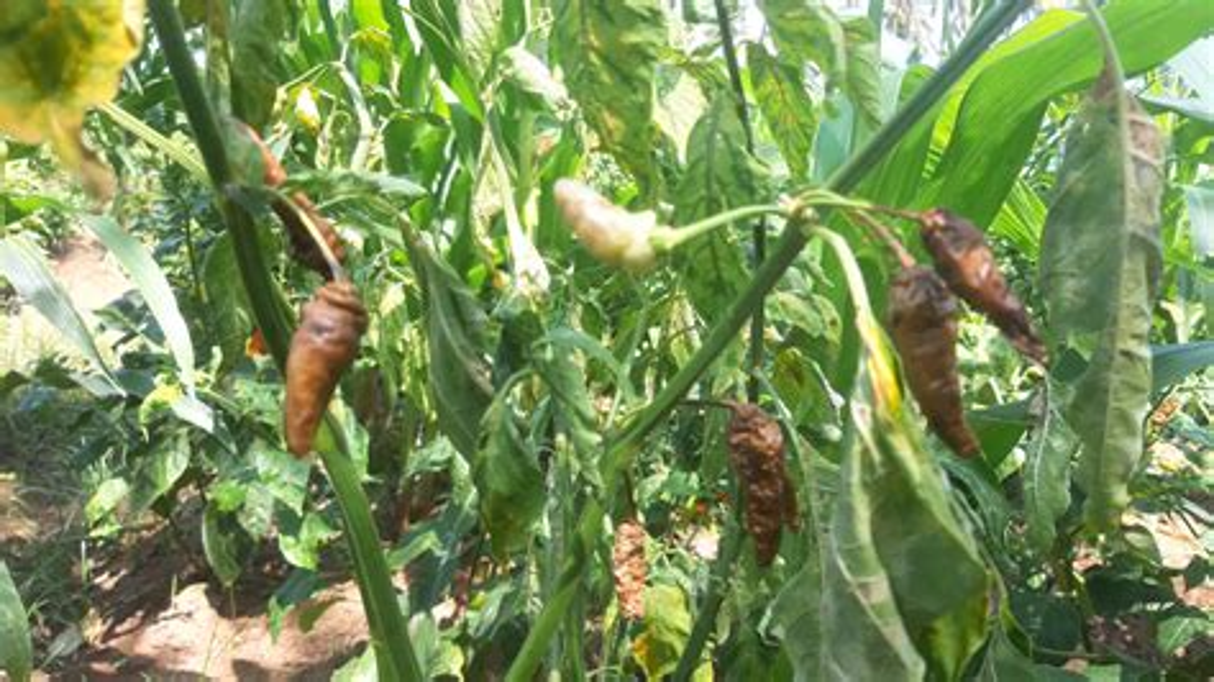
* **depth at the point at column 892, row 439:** 424mm
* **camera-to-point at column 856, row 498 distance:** 426mm
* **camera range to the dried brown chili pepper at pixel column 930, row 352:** 426mm
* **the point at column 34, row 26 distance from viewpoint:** 392mm
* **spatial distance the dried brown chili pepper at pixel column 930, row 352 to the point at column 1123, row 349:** 50mm
